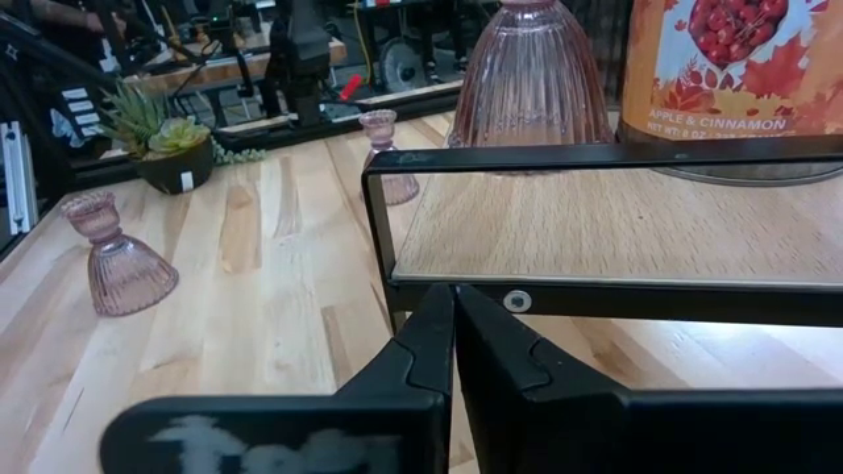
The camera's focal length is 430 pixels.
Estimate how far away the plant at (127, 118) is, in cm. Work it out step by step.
Physical span ~ 7.0 cm
Edge pixels: (116, 139), (142, 92)
Span in pixels = sqrt((142 - 116)**2 + (139 - 92)**2) = 54 px
Depth = focal length * physical span / span in pixels = 430 * 7.0 / 54 = 55.7 cm
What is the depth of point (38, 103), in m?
0.572
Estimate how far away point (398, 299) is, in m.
0.116
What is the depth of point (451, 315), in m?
0.087
